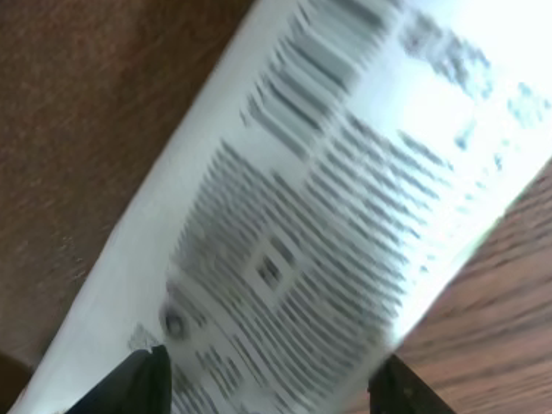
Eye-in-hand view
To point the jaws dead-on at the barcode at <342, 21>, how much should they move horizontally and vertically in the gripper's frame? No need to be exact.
14 millimeters right and 66 millimeters up
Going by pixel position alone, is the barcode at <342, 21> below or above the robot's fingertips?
above
